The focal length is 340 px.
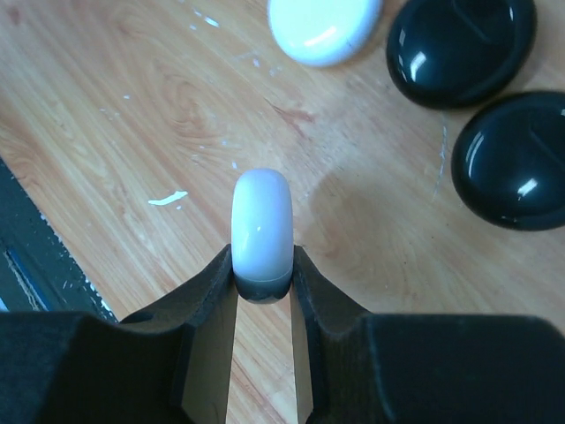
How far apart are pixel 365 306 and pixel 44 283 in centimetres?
28.0

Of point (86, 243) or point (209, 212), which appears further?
point (86, 243)

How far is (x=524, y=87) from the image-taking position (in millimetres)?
127

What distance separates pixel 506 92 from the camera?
0.425 feet

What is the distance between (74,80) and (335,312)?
0.26m

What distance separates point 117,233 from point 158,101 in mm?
100

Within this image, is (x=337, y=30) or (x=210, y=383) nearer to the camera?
(x=210, y=383)

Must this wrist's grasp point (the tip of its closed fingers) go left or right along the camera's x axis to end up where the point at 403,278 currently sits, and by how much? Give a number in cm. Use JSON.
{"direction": "right", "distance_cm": 6.3}

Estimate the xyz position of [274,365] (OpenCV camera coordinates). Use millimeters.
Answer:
(-3, 89, 196)

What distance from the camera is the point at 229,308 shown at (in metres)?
0.11

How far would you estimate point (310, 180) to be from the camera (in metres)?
0.17

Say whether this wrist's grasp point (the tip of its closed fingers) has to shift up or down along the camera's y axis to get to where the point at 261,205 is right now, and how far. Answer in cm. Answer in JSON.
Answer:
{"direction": "up", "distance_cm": 2.1}

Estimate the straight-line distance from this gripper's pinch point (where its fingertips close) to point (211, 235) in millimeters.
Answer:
66

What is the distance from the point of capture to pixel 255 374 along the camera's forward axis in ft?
0.67

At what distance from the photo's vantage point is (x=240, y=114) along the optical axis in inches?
7.31

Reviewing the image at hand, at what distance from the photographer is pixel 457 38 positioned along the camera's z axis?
0.12 metres

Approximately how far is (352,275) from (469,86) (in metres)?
0.10

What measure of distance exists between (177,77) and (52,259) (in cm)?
19.8

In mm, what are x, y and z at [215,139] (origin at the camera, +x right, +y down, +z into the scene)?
(-36, -40, 195)

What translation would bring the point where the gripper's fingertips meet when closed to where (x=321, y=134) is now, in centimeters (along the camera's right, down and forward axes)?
(2.7, -5.6, 1.7)

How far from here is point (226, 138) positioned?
0.630 feet

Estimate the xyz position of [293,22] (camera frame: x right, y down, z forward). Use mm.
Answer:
(6, -79, 144)

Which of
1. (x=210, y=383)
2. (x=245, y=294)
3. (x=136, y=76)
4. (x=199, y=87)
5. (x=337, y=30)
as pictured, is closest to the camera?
(x=210, y=383)

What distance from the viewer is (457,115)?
0.14 metres

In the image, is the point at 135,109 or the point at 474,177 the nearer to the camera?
the point at 474,177

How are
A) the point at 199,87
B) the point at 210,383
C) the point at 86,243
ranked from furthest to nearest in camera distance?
1. the point at 86,243
2. the point at 199,87
3. the point at 210,383

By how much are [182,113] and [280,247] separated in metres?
0.13
